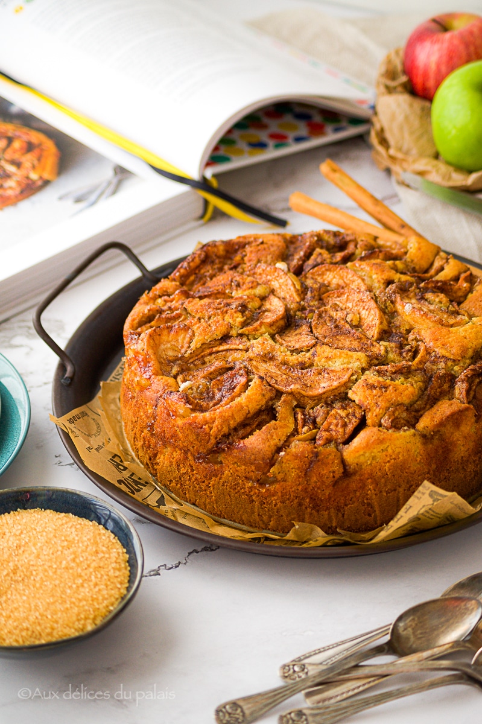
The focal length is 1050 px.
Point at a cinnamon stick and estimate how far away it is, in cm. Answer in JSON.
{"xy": [341, 218], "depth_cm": 72.7}
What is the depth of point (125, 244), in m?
0.786
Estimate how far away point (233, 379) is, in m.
0.571
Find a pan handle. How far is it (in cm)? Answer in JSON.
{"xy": [66, 283], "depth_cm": 65.5}
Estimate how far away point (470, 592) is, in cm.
53.6
